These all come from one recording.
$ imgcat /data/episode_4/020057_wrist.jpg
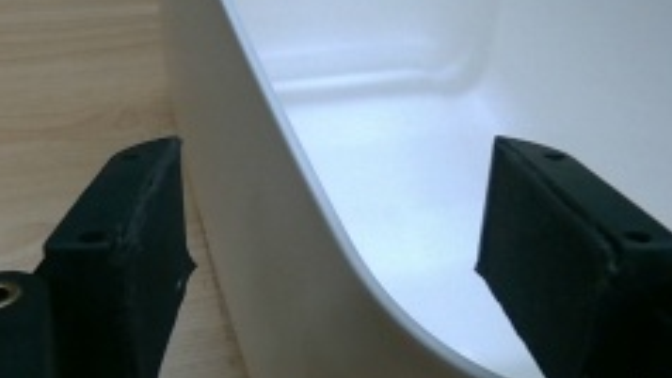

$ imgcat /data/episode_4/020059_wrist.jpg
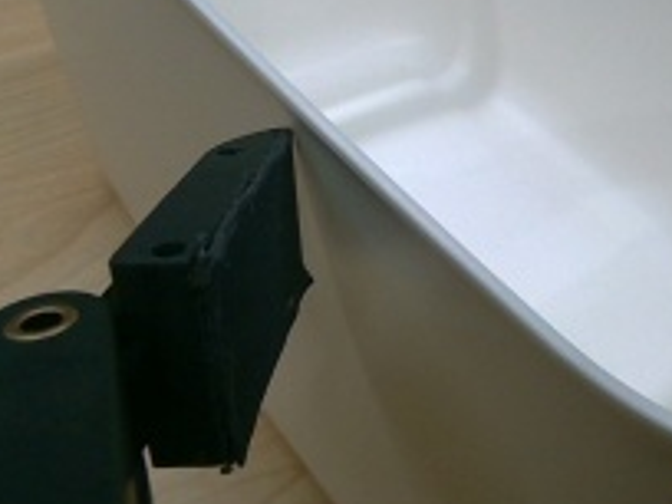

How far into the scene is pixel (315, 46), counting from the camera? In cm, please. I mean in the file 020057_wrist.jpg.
32 cm
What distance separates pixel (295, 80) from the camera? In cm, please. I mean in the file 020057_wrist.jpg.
32 cm
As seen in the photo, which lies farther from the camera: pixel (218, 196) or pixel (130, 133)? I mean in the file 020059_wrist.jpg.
pixel (130, 133)
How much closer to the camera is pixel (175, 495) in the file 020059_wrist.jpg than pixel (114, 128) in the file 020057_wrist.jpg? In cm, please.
8 cm
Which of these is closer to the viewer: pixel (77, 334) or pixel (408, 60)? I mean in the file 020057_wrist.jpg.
pixel (77, 334)
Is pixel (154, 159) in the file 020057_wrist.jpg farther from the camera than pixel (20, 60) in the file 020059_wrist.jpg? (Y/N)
N
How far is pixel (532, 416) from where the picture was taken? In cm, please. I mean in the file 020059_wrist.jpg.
9 cm
